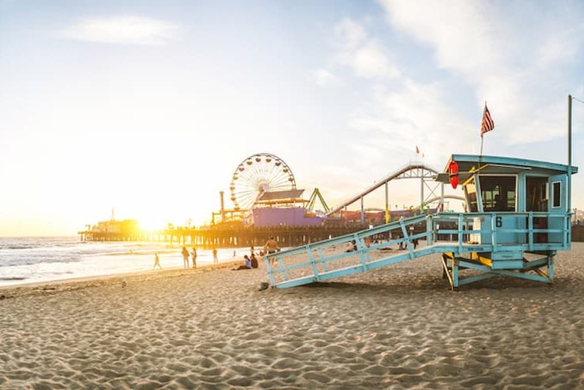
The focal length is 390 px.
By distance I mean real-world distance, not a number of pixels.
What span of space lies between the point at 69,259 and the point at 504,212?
4483 cm

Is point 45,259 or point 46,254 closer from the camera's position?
point 45,259

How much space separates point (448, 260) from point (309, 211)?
67.3 m

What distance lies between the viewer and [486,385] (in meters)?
4.49

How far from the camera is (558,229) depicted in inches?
408

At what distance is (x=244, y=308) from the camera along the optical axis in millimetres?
8969

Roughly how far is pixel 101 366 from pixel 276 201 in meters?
67.4

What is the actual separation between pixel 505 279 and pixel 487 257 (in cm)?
203

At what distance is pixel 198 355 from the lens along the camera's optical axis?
5910 millimetres

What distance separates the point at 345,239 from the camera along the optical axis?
10664 mm

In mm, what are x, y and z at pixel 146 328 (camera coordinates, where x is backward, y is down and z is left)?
(-7574, 2564, 2803)

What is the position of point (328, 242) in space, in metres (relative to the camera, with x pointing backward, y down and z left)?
(-10.94, 1.33, -1.03)

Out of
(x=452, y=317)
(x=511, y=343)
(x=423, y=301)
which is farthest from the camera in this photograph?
(x=423, y=301)

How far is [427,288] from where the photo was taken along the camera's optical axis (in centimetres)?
1070

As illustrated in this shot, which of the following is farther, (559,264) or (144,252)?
(144,252)

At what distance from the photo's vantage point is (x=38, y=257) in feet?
158

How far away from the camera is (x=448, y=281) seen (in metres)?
11.9

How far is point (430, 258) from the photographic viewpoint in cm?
2036

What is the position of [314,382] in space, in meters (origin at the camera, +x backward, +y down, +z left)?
(-4.79, 2.28, -0.27)

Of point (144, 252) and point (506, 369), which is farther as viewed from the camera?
point (144, 252)

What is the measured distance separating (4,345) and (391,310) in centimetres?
718

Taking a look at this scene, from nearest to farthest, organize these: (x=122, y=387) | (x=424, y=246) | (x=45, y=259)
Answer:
(x=122, y=387) < (x=424, y=246) < (x=45, y=259)

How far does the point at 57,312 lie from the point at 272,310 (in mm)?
5280
